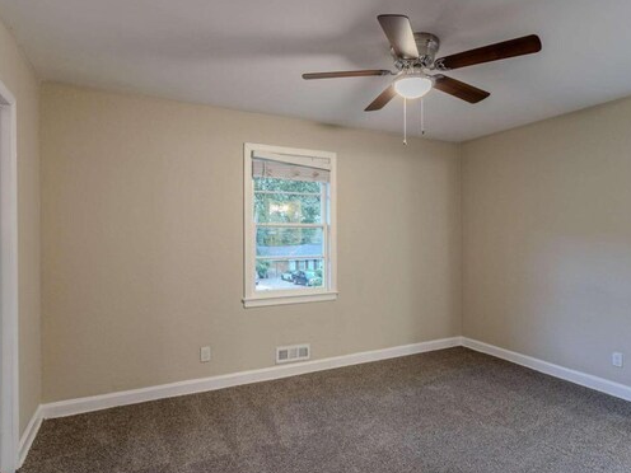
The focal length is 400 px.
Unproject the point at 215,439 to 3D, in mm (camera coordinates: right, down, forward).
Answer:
(-662, 1362, 2737)

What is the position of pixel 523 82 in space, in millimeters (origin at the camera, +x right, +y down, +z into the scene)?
(1567, -1162, 2865)

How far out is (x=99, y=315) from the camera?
3256 mm

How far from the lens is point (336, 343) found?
13.6ft

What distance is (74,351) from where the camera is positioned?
3.18 metres

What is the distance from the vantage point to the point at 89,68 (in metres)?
2.81

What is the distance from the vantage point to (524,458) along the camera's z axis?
2388mm

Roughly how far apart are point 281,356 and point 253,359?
273 mm

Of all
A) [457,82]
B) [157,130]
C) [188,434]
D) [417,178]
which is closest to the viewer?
[457,82]

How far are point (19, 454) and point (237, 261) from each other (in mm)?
1915

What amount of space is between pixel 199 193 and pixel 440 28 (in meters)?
2.35

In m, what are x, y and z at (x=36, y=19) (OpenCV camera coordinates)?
(-1.49, -1.17, 2.22)

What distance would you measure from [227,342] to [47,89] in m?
2.46

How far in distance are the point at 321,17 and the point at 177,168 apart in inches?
75.8

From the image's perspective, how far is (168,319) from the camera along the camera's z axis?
3.46 metres

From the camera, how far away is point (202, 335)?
11.7 feet

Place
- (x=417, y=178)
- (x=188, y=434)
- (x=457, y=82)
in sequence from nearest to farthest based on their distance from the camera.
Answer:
(x=457, y=82) → (x=188, y=434) → (x=417, y=178)

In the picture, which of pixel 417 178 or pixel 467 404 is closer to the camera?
pixel 467 404

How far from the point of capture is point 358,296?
4.26 metres

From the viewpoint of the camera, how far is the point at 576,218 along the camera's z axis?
353 centimetres

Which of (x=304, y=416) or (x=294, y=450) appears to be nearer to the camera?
(x=294, y=450)

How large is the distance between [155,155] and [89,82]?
2.25 feet
